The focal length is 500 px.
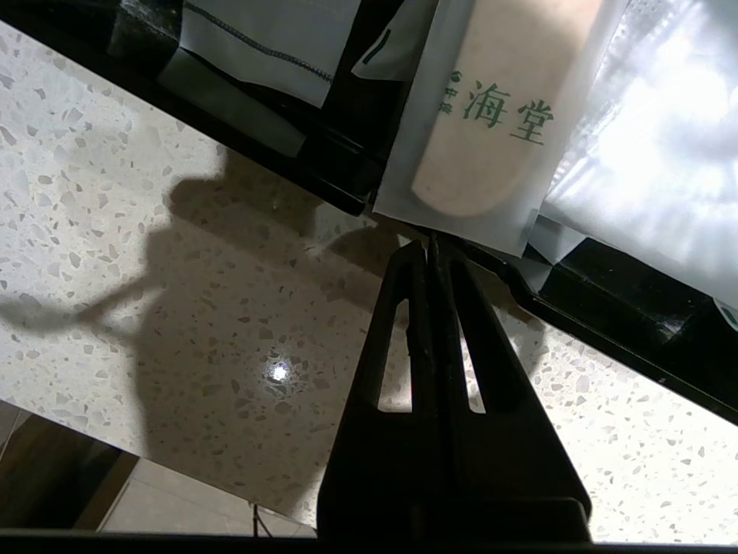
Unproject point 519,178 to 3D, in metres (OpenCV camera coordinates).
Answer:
(0.034, -0.022, 0.113)

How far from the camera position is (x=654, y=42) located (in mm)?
109

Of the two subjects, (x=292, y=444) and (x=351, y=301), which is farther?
(x=292, y=444)

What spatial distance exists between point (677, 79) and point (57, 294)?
0.623 feet

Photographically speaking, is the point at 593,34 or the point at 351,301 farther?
the point at 351,301

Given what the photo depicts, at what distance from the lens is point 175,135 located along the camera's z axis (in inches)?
5.86

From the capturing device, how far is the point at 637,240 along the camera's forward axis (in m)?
0.122

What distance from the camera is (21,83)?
0.144 metres

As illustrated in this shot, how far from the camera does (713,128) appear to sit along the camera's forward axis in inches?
4.42

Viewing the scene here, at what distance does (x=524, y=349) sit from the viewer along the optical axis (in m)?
0.176

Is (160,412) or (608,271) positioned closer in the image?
(608,271)

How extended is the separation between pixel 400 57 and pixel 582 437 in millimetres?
155

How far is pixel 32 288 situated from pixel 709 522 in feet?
0.921

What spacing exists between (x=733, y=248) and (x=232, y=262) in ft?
0.463

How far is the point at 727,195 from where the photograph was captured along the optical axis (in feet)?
0.380

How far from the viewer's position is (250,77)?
13.1 centimetres

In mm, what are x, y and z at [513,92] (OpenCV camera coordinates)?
(31, -40, 107)
